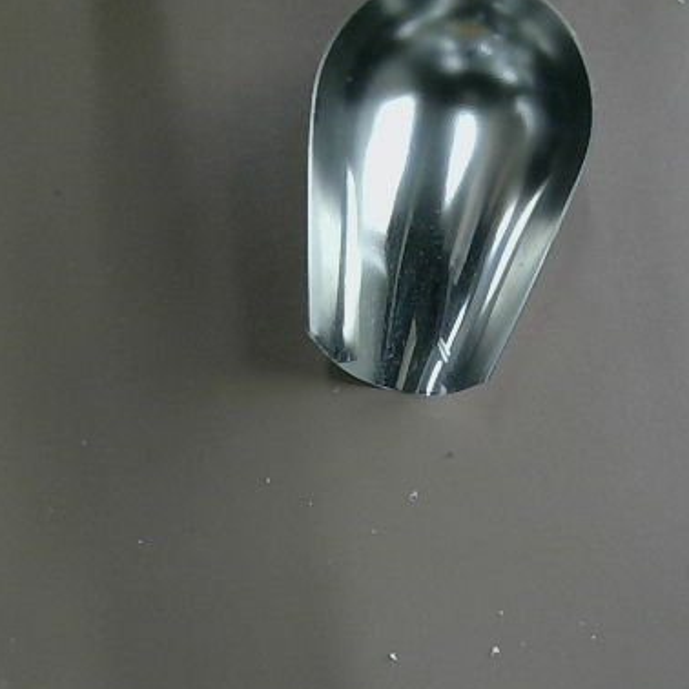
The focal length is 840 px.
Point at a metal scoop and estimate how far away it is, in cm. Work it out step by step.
Position in the image: (443, 192)
Edges: (307, 174), (578, 174)
Apparent size = 578 − 307 = 271 px
True size ≈ 9.6 cm
Depth = focal length × true size / apparent size = 840 × 9.6 / 271 = 29.8 cm
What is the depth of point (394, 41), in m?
0.29
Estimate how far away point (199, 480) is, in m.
0.33
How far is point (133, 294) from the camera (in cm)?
32.8
